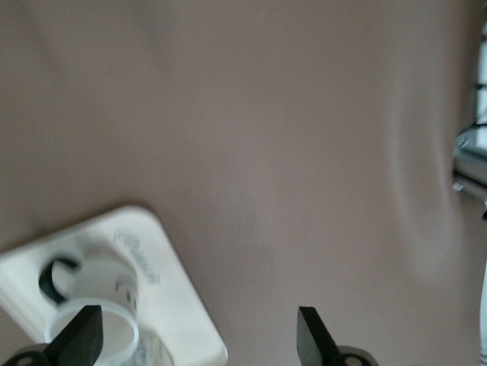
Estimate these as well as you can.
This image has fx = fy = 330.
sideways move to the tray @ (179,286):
45 millimeters left.
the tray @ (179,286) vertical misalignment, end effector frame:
77 millimeters down.
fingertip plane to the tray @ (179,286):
271 millimeters.
